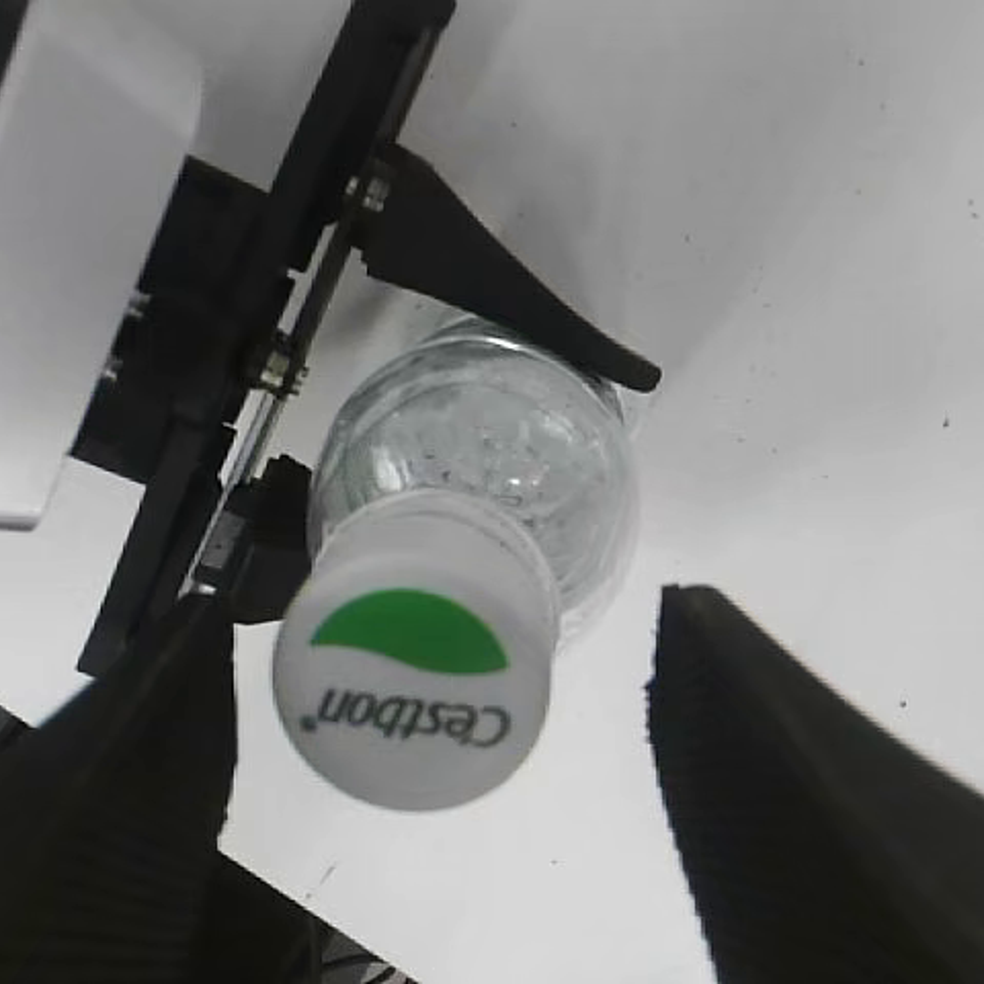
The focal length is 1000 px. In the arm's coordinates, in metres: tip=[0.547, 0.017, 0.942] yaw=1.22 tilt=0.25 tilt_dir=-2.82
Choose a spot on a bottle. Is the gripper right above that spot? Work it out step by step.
Bottle: pixel (505, 439)
Going straight down, the gripper lands at: (446, 664)
Error right in the picture ≈ 0.002 m
Error up in the picture ≈ 0.017 m
Picture right, in the arm's axes = (cos(yaw), sin(yaw)) = (cos(1.22), sin(1.22)) = (0.344, 0.939)
Picture up, in the arm's axes = (-sin(yaw), cos(yaw)) = (-0.939, 0.344)
Move = error right * picture right + error up * picture up = 0.002 * (0.344, 0.939) + 0.017 * (-0.939, 0.344) = (-0.015, 0.008) m
New position = tip + move = (0.547, 0.017) + (-0.015, 0.008) = (0.532, 0.025) m
Distance to move = sqrt((-0.015)^2 + 0.008^2) = 0.017 m
Lined up (within 0.02 m)? 0.017 < 0.02, so yes
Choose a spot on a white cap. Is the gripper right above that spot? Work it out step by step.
White cap: pixel (413, 677)
Going straight down, the gripper lands at: (446, 664)
Error right in the picture ≈ -0.002 m
Error up in the picture ≈ 0.005 m
Picture right, in the arm's axes = (cos(yaw), sin(yaw)) = (cos(1.22), sin(1.22)) = (0.344, 0.939)
Picture up, in the arm's axes = (-sin(yaw), cos(yaw)) = (-0.939, 0.344)
Move = error right * picture right + error up * picture up = -0.002 * (0.344, 0.939) + 0.005 * (-0.939, 0.344) = (-0.005, 0.000) m
New position = tip + move = (0.547, 0.017) + (-0.005, 0.000) = (0.542, 0.017) m
Distance to move = sqrt((-0.005)^2 + 0.000^2) = 0.005 m
Lined up (within 0.02 m)? 0.005 < 0.02, so yes
